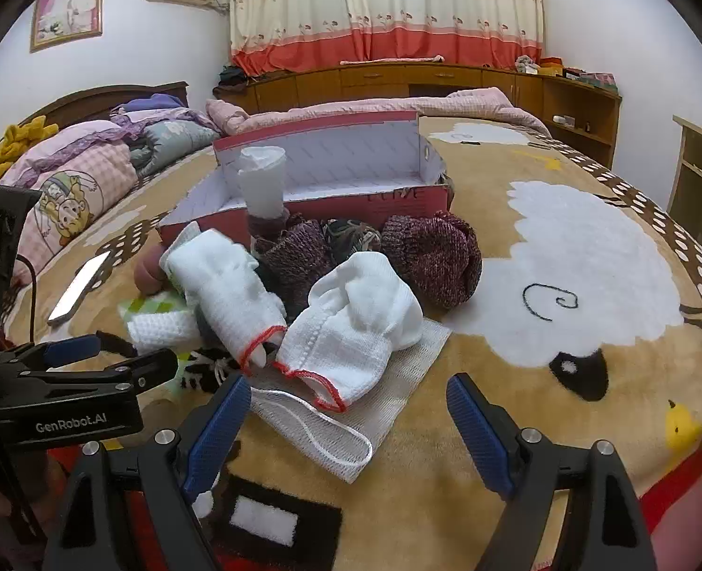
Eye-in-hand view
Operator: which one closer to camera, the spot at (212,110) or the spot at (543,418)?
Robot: The spot at (543,418).
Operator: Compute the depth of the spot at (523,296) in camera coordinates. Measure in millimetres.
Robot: About 187 millimetres.
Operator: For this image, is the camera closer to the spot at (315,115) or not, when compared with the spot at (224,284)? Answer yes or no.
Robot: No.
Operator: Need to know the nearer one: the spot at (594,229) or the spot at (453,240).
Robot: The spot at (453,240).
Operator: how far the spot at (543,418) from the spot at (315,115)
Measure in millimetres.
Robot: About 1229 millimetres.
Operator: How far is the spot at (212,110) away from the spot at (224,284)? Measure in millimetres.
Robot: About 1479 millimetres.
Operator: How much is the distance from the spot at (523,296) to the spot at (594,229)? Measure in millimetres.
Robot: About 178 millimetres.
